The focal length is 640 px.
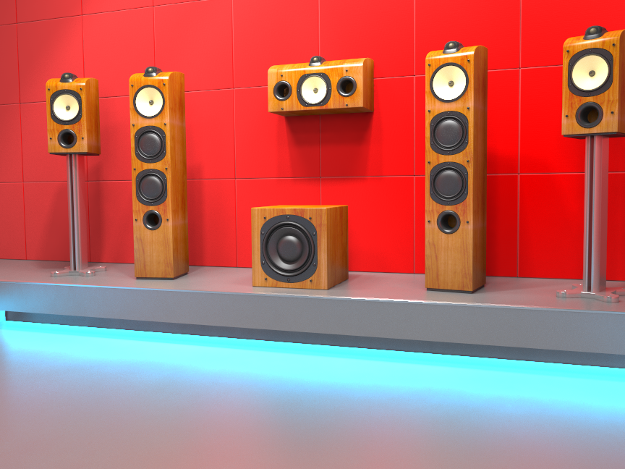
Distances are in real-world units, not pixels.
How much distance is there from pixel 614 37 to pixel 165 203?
2.06 m

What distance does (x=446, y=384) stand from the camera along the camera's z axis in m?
2.28

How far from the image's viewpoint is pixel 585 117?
2.55m

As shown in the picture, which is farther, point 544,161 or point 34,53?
point 34,53

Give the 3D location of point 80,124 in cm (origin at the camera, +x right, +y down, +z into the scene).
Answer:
(-119, -57, 326)

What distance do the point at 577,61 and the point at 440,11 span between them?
88 cm

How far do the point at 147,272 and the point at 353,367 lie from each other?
4.02 ft

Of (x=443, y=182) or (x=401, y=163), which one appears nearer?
(x=443, y=182)

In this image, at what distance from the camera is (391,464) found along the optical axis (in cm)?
163

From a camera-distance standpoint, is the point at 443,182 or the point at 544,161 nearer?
the point at 443,182

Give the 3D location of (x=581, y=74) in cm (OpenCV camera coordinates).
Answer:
(104, -62, 251)

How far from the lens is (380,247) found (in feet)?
11.0

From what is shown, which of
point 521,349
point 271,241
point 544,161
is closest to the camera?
point 521,349

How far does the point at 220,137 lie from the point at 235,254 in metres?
0.67

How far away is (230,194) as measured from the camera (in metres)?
3.60

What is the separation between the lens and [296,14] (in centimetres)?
340

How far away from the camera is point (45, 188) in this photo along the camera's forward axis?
4006mm

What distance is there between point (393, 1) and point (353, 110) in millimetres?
584

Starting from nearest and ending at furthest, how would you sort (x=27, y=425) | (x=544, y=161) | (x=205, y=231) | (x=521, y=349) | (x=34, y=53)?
(x=27, y=425), (x=521, y=349), (x=544, y=161), (x=205, y=231), (x=34, y=53)

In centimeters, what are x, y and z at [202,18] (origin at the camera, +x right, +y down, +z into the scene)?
(-62, -121, 357)

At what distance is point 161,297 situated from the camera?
2876mm

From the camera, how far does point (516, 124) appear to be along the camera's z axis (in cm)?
309

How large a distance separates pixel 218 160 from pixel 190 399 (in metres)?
1.78
